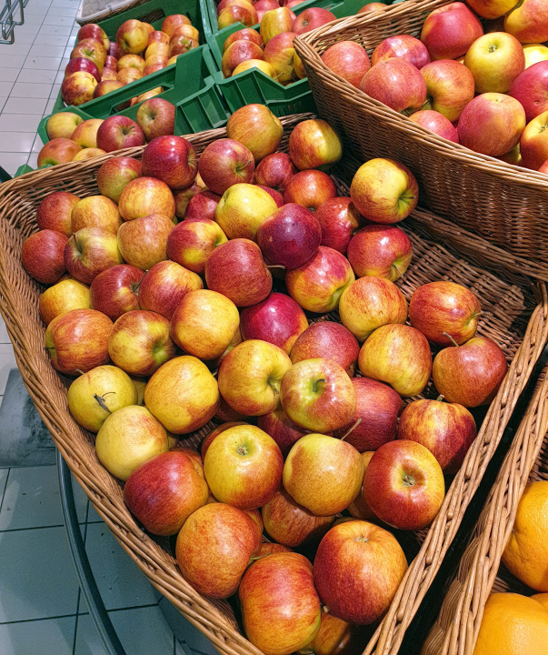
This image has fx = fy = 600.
### closer to camera: the green plastic crate at (178,91) or point (525,35)?
Point (525,35).

### Let me know the depth of point (392,346). Answer in millimetres. A rough figure will do. Write numbers in words.
Six hundred ninety-one millimetres.

### depth of point (515,59)
Answer in millimetres. A rough figure will do. Write numbers in words.
Seven hundred eighty-two millimetres.

### Can you tell how far point (149,516) is from the camera? Answer in millimetres. A rough figure will do. Write numbers in words.
Six hundred nineteen millimetres.

### Length of the straight line joining point (392,346) and the green plastic crate at (178,91)? Answer in millimetres. A rough figure will do. Write numbers in words.
Six hundred forty-nine millimetres.

### Can you measure point (525,35) to point (515,59)? Answer in millimetres. A rough figure will do. Write numbers in words.
Sixty-four millimetres.

